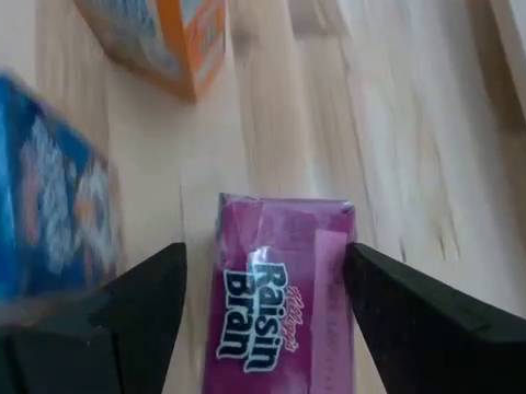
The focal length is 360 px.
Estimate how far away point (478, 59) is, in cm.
23.9
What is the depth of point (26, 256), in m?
0.100
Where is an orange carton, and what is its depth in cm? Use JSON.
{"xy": [159, 34], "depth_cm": 16.8}
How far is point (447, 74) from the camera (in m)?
0.237
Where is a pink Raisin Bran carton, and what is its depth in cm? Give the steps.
Location: (281, 327)
Endpoints: (211, 294), (345, 295)
Span in the image = sqrt((345 - 211)^2 + (295 - 294)^2) = 134 px
Real span: about 4.0 cm
Distance from the camera = focal length * real span / span in the image = 360 * 4.0 / 134 = 10.7 cm
